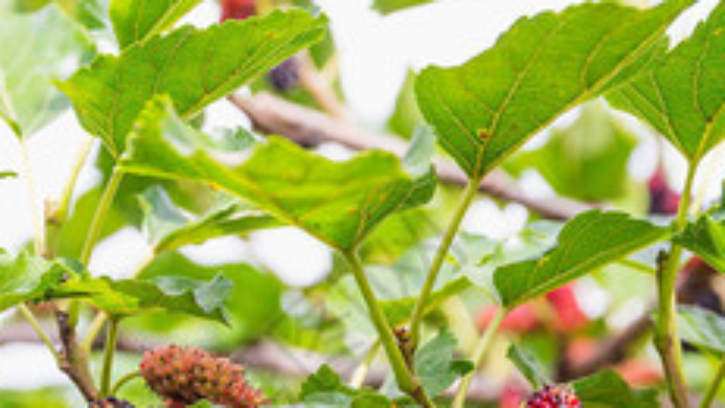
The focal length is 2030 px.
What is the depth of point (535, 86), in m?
0.34
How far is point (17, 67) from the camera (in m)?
0.41
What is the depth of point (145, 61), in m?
0.34
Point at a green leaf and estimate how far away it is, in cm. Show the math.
Location: (287, 177)
Edges: (130, 145), (425, 202)
Apparent size = √((425 − 130)² + (202 − 145)²) = 300 px
Real size ≈ 4.8 cm
Distance = focal length × real size / apparent size = 2030 × 4.8 / 300 = 32.5 cm
